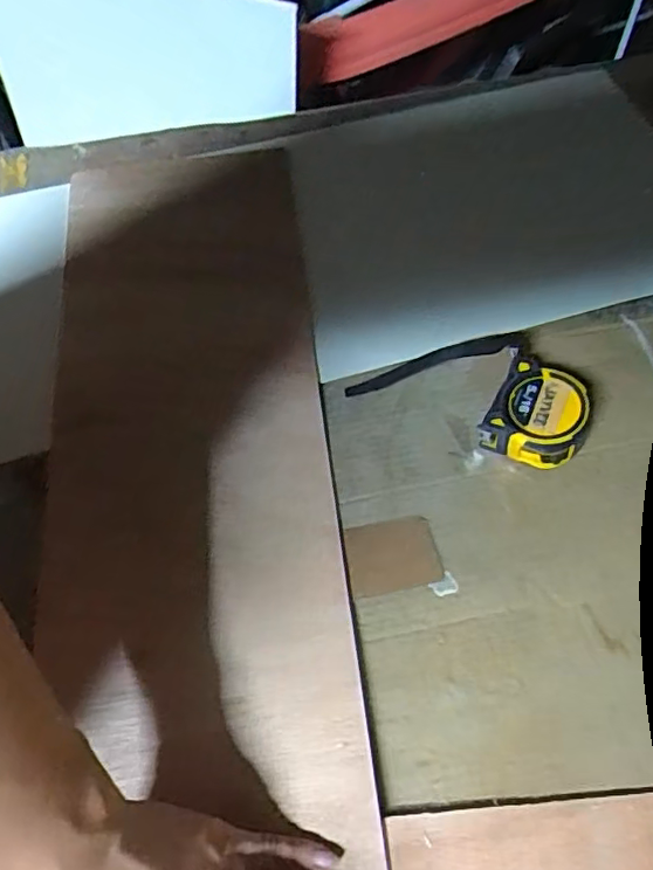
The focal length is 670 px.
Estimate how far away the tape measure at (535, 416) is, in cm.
47.5
